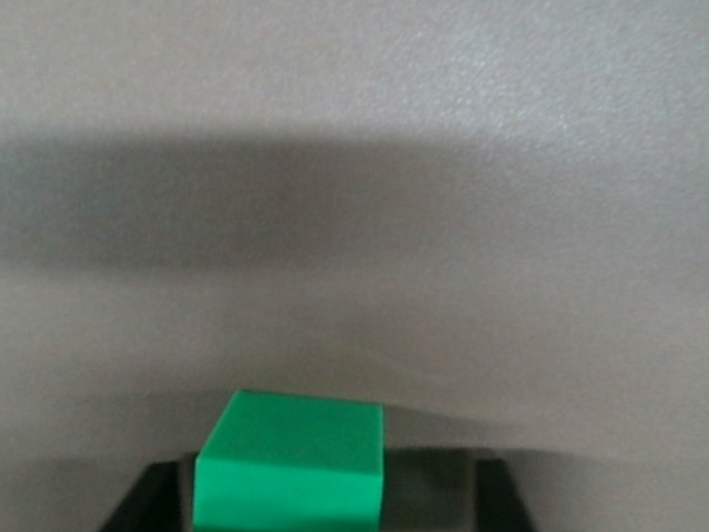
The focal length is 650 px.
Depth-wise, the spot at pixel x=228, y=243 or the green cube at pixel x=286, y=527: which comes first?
green cube at pixel x=286, y=527
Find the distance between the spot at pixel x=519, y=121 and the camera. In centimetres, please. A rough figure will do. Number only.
14
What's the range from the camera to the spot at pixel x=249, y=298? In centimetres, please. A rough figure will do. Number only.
15
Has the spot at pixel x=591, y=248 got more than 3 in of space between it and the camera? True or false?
true
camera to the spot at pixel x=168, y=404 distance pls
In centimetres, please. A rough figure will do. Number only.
16
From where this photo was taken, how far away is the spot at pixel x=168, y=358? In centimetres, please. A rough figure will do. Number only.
15
